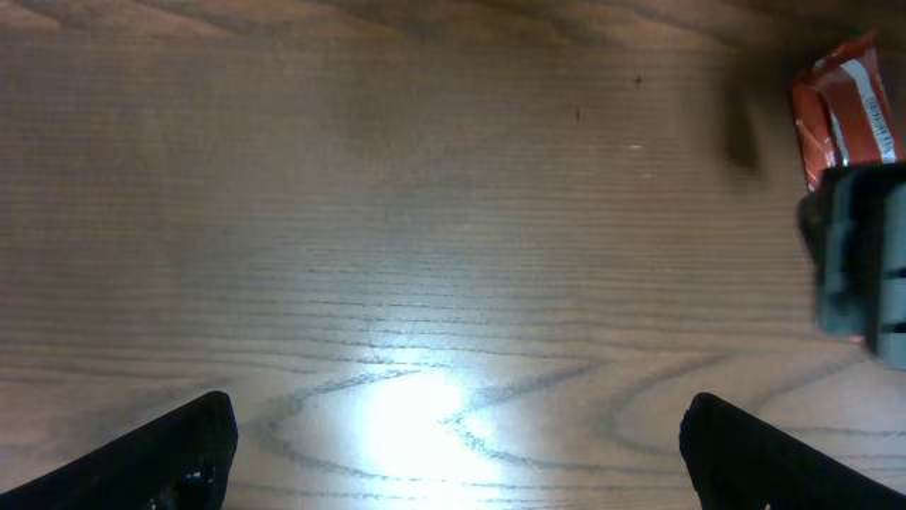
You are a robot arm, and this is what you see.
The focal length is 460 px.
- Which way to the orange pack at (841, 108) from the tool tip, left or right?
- Right, I think.
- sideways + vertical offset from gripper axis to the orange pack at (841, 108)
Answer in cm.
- It's 20.0 cm right and 3.7 cm up.
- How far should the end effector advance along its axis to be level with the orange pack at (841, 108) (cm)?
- 17.7 cm forward.
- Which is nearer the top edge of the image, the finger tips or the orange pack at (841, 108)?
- The orange pack at (841, 108) is nearer the top of the image than the finger tips.
